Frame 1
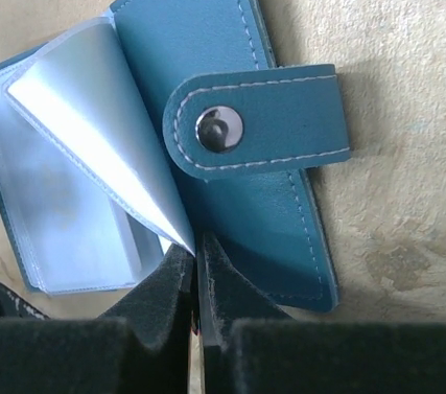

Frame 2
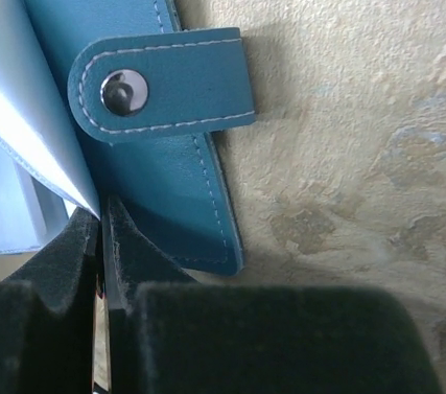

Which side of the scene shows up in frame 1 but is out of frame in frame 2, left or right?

left

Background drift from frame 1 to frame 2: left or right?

left

